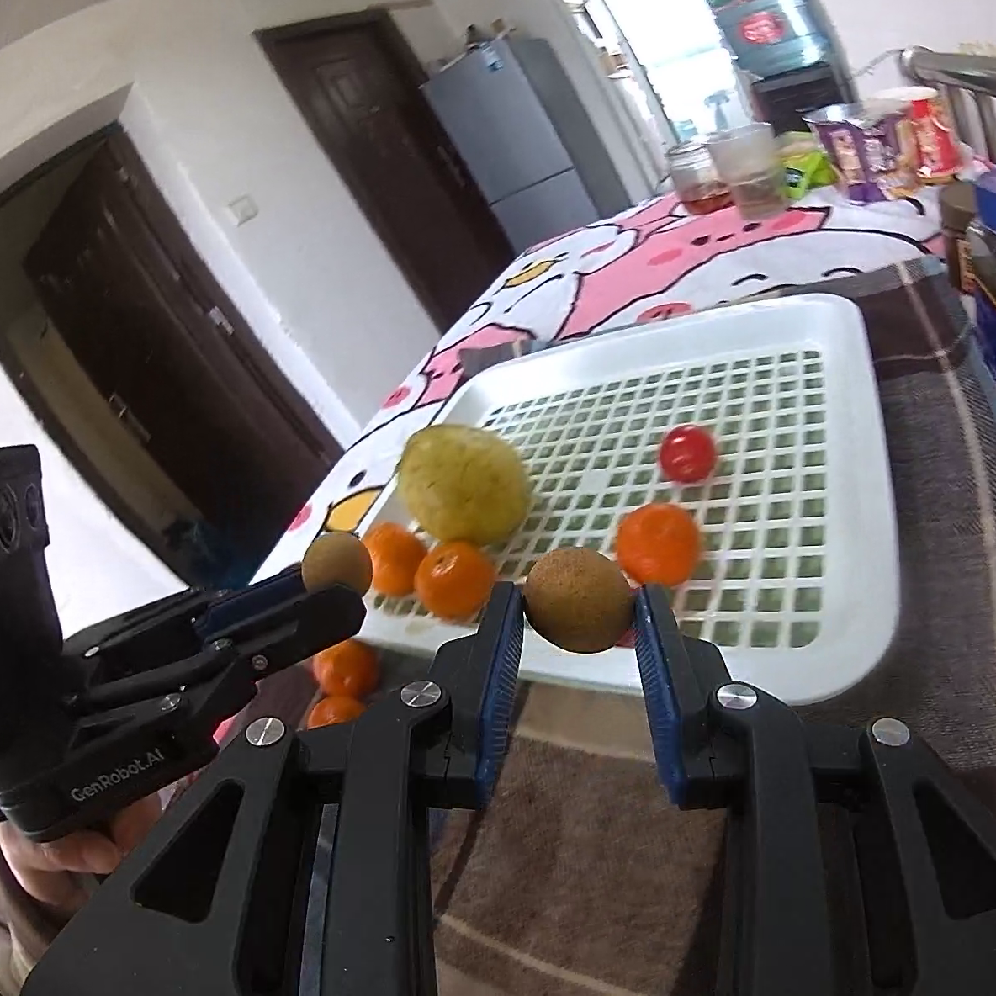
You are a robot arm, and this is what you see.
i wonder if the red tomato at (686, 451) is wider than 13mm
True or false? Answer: True
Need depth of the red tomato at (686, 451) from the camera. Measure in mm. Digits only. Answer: 250
